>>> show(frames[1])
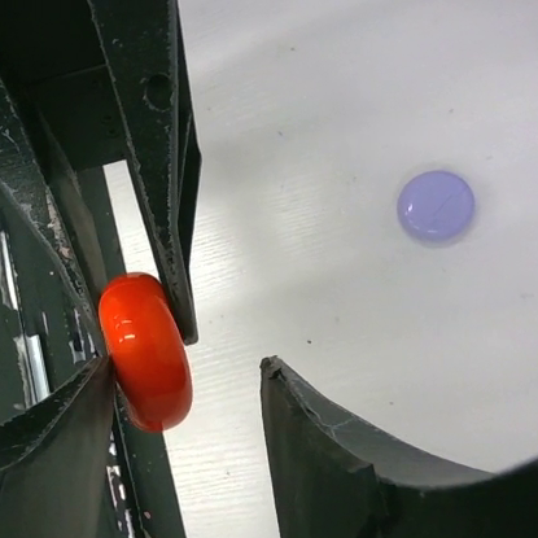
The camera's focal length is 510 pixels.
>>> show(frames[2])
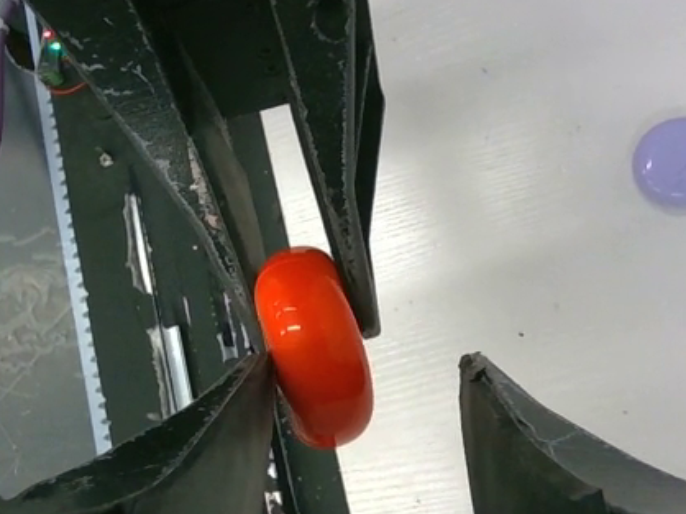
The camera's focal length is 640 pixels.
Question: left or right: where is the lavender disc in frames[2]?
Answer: Right.

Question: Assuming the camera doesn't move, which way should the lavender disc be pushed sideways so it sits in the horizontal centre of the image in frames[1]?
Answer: Left.

